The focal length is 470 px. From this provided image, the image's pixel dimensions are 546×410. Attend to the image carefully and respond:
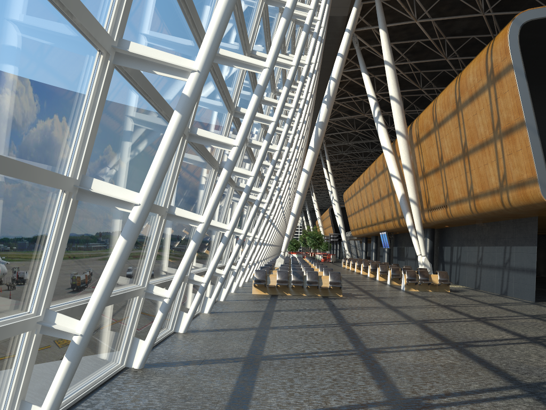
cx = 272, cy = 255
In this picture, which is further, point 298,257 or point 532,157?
point 298,257

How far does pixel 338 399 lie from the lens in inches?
212

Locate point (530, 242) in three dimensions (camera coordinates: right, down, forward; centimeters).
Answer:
(933, -51, 1705)

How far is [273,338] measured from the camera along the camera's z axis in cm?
882

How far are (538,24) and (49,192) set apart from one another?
14.7 meters

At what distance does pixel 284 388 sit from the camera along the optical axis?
5709mm

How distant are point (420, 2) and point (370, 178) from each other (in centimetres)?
1188

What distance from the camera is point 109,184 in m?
3.74

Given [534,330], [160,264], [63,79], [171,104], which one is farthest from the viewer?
[534,330]

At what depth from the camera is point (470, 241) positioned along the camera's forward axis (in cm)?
2271

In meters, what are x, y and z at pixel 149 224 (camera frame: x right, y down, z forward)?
(-1.60, -0.41, 6.05)

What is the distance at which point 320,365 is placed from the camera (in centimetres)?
690

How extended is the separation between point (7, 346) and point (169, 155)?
1.88 metres

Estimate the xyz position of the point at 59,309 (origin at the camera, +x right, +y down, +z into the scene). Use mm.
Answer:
(-1892, 471, 4164)

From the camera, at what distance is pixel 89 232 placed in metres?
4.37

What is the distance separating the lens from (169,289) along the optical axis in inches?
253

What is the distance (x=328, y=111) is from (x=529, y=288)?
39.5ft

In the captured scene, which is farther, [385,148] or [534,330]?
[385,148]

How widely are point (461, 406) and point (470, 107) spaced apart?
13592 mm

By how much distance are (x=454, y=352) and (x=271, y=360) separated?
3.24 m

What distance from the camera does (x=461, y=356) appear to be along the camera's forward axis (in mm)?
7695

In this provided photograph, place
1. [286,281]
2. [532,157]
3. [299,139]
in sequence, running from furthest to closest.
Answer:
[299,139] > [286,281] > [532,157]
